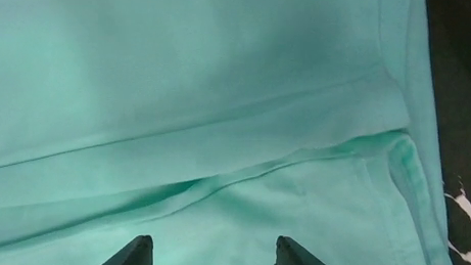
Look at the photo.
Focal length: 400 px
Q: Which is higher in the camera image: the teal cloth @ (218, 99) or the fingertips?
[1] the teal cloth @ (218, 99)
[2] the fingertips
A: [1]
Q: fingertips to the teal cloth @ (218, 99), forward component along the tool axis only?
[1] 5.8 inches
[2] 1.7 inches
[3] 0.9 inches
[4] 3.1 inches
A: [4]
